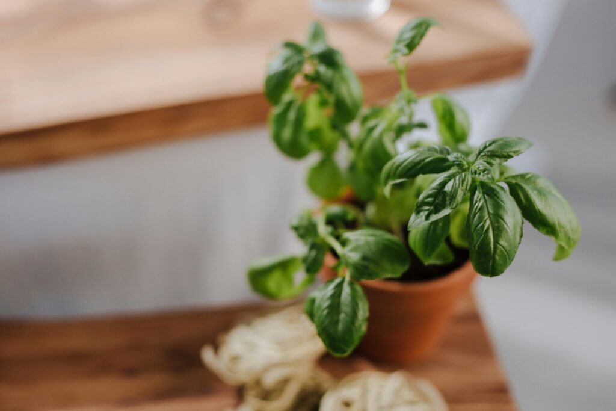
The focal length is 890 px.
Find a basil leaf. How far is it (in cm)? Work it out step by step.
Pixel: (492, 228)
Opposite edges: (491, 182), (493, 276)
Size in pixels = sqrt((493 - 491)**2 + (276 - 182)**2) = 94 px
True size ~ 6.0 cm
Depth = focal length * true size / size in pixels = 890 * 6.0 / 94 = 56.8 cm
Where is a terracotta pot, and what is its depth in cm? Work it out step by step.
Pixel: (408, 312)
Opposite edges: (368, 325), (467, 291)
Size in pixels = sqrt((467 - 368)**2 + (325 - 291)**2) = 105 px
True size ~ 9.0 cm
Depth = focal length * true size / size in pixels = 890 * 9.0 / 105 = 76.3 cm
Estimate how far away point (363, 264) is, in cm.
64.4
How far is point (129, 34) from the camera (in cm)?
91.5
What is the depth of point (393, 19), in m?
0.939
